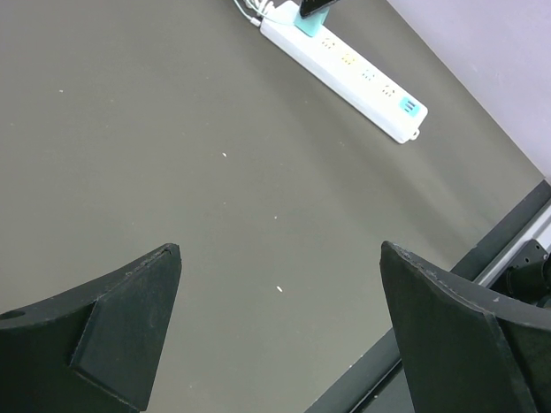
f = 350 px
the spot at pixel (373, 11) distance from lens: 0.685 m
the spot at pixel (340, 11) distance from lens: 0.653 m
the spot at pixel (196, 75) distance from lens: 0.493 m
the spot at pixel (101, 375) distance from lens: 0.086 m
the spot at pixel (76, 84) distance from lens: 0.433 m
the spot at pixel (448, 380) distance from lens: 0.087 m
